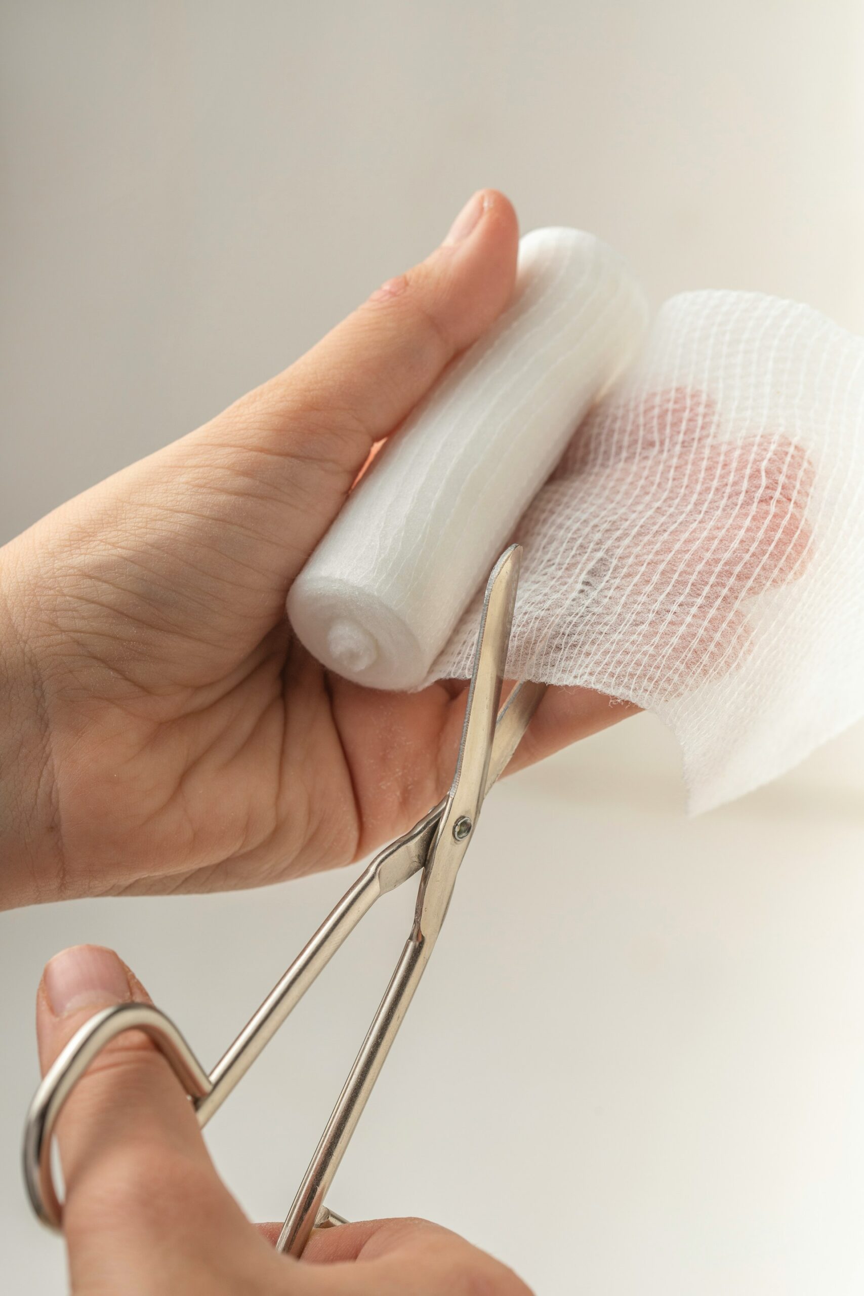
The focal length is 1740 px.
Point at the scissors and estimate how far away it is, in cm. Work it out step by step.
Location: (360, 897)
Endpoints: (60, 1223), (542, 684)
Size in pixels = √((542 − 60)² + (1223 − 684)²) = 723 px
Real size ≈ 13.0 cm
Distance from the camera = focal length × real size ÷ size in pixels = 1740 × 13.0 ÷ 723 = 31.3 cm
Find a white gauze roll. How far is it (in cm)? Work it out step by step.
Location: (466, 467)
Endpoints: (330, 665), (610, 249)
Size in pixels = √((610 − 330)² + (665 − 249)²) = 501 px
Real size ≈ 10.6 cm
Distance from the camera = focal length × real size ÷ size in pixels = 1740 × 10.6 ÷ 501 = 36.8 cm
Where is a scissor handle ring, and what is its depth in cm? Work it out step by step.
Location: (75, 1070)
Endpoints: (24, 1169), (161, 1011)
Size in pixels = √((161 − 24)² + (1169 − 1011)²) = 209 px
Real size ≈ 3.1 cm
Distance from the camera = focal length × real size ÷ size in pixels = 1740 × 3.1 ÷ 209 = 25.8 cm
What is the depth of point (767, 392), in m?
0.384
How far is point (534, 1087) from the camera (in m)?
0.482
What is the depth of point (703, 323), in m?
0.397
